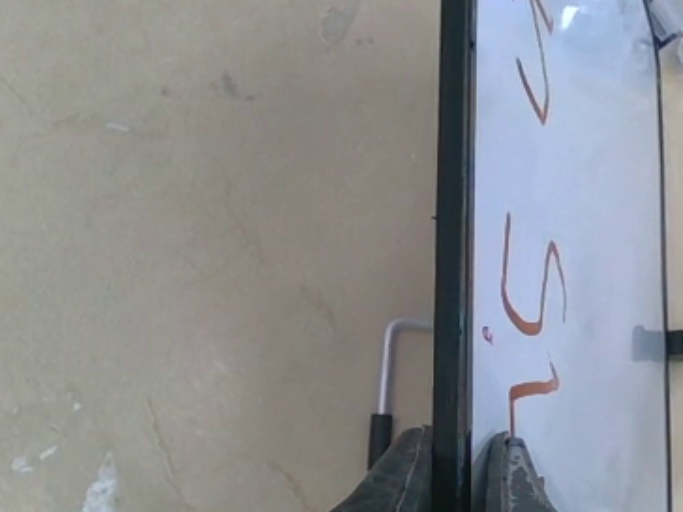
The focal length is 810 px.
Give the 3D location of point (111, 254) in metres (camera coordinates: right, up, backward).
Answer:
(-0.094, 0.000, -0.368)

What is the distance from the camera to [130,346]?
36.1 cm

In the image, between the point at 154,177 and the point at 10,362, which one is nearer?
the point at 10,362

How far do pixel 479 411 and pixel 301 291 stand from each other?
0.246 m

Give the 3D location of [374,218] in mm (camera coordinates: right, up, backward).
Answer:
(17, 18, -394)

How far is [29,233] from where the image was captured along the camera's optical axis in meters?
0.364

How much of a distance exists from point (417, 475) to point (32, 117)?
1.010ft

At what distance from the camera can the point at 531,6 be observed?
186mm

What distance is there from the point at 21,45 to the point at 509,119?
27.8 cm

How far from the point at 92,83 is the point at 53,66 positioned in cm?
1.6

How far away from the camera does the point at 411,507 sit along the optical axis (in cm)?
10.3

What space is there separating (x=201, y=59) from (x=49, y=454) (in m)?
0.185

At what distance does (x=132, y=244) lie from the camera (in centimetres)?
37.1

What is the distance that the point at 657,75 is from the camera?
1.414ft

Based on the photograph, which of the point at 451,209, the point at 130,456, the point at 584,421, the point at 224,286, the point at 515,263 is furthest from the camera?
the point at 224,286

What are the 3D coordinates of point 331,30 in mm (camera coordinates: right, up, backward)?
(-3, 110, -412)

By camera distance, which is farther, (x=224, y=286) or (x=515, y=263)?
(x=224, y=286)

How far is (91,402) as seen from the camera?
0.353m

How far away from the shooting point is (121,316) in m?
0.363

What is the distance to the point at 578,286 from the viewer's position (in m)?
0.211

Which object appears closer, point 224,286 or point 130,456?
point 130,456

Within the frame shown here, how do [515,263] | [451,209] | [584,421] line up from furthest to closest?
1. [584,421]
2. [515,263]
3. [451,209]

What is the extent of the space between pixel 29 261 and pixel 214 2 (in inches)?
5.72
